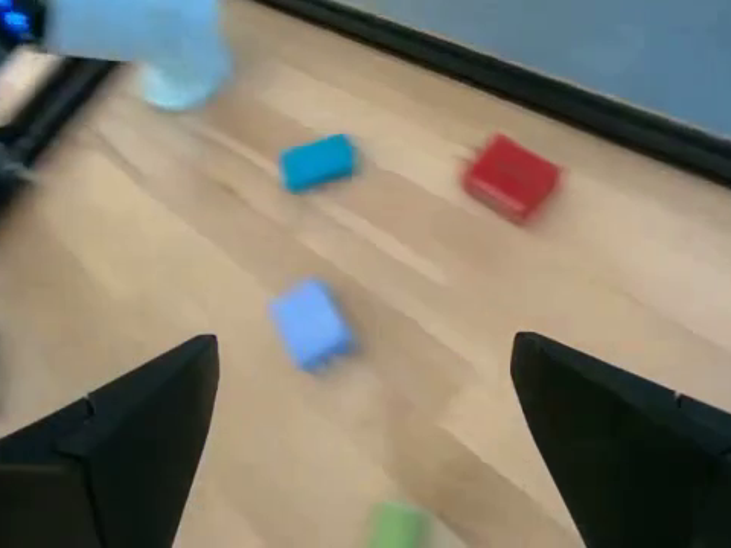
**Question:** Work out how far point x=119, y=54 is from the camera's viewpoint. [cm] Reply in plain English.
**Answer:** Estimated at 42.9 centimetres.

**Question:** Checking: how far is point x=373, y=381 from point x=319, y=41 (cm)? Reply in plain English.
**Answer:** About 34.1 centimetres.

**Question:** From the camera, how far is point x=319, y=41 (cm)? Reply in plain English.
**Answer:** I'd estimate 49.1 centimetres.

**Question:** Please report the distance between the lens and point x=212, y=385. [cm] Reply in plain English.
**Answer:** Looks like 9.9 centimetres.

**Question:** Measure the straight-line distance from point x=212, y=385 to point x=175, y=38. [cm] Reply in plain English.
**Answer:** About 43.7 centimetres.

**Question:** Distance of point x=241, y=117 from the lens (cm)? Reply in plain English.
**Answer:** Roughly 48.4 centimetres.

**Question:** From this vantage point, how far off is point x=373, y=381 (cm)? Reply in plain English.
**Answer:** I'd say 36.1 centimetres.

